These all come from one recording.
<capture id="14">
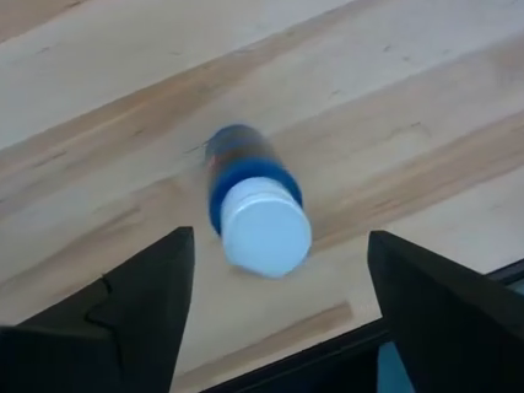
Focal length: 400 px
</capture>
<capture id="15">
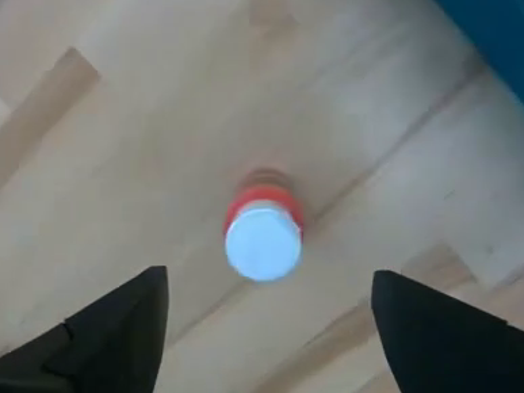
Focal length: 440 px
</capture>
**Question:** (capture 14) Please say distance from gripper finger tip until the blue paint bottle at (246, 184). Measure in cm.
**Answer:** 2.9 cm

